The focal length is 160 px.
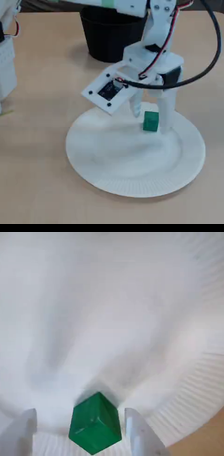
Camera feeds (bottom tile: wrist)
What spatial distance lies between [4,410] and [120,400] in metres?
0.081

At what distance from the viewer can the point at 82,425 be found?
0.095m

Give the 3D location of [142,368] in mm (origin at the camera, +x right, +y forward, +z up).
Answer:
(20, 111, -17)

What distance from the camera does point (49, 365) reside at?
0.312ft

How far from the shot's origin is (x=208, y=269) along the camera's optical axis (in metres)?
0.097

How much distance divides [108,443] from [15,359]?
79 millimetres

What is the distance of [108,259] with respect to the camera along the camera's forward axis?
0.277 ft

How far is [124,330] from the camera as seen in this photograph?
0.098m

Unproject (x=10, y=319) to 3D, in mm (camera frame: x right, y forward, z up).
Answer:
(-55, 81, 14)

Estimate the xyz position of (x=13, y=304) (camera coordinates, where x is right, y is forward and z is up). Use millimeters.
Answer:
(-51, 80, 21)

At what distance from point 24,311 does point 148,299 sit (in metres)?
0.068

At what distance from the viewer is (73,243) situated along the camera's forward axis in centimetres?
7.8

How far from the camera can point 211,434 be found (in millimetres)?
146

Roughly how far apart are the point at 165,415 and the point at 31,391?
0.099 meters

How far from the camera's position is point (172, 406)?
12.6 centimetres

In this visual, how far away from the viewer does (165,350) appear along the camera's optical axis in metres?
0.110

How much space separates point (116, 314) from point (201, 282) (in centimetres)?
4.8

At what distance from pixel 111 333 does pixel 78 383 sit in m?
0.039

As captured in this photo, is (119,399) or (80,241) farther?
(119,399)

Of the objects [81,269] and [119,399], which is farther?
[119,399]

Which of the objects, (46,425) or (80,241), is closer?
(80,241)
